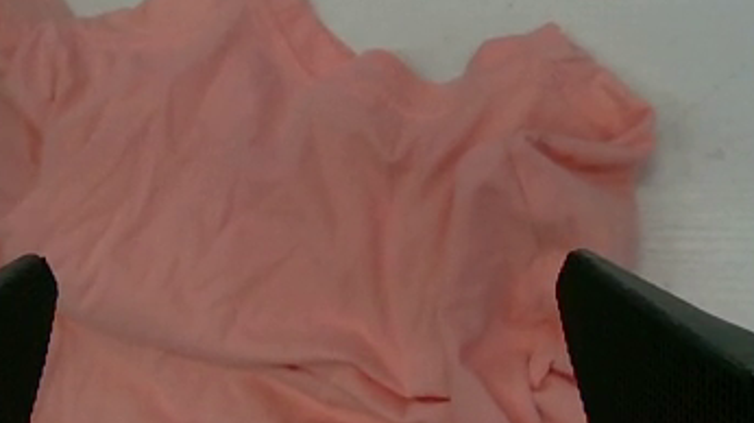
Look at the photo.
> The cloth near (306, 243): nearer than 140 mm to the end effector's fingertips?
no
